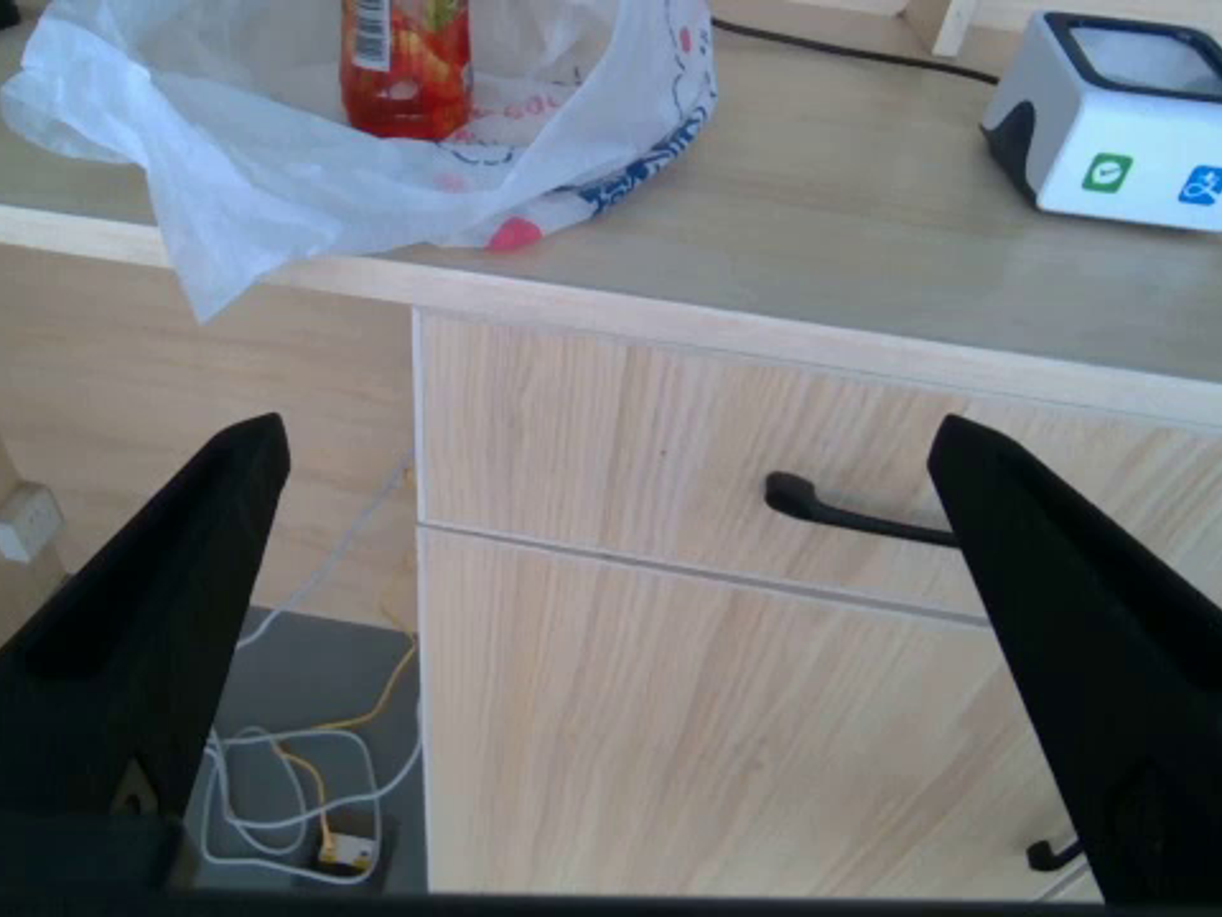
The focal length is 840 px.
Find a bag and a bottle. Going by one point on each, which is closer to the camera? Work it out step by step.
Bag: at (184, 87), depth ≈ 25.9 cm
Bottle: at (406, 36), depth ≈ 37.1 cm
Compare the depths: 25.9 < 37.1
Answer: bag
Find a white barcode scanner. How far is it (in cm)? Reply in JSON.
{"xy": [1134, 128], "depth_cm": 37.9}
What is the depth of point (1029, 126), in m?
0.42
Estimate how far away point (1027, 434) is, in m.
0.33
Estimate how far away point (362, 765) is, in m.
1.11
